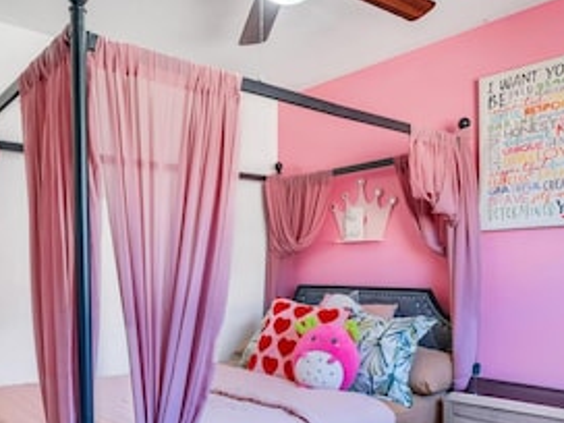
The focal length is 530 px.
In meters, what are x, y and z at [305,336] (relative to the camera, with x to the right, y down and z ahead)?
(0.12, 0.66, 2.67)

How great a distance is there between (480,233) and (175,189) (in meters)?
1.88

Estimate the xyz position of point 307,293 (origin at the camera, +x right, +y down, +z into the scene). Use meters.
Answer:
(0.17, 0.59, 3.61)

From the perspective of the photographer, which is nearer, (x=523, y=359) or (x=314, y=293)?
(x=523, y=359)

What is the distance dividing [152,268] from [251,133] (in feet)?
8.50

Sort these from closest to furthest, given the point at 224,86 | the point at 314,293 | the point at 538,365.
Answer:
the point at 224,86, the point at 538,365, the point at 314,293

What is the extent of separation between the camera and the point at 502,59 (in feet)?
9.49

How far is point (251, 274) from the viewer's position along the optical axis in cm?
379

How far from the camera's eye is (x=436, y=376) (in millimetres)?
2548

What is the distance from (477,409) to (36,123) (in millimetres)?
2145

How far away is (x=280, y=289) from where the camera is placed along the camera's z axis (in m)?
3.74

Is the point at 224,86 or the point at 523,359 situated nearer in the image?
the point at 224,86

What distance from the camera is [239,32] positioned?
314cm

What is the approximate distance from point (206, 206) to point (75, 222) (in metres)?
0.38

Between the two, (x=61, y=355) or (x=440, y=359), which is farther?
(x=440, y=359)

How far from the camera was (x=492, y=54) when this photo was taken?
293 cm

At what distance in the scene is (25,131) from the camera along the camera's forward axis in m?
1.68

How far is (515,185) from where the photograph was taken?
2.77 metres

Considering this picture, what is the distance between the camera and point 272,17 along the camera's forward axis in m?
2.39

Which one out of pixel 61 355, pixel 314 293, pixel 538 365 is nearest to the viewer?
pixel 61 355

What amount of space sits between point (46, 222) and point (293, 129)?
8.75 feet

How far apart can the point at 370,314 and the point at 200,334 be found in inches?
65.3

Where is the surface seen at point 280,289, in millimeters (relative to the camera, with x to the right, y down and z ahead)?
(-17, 582, 3736)
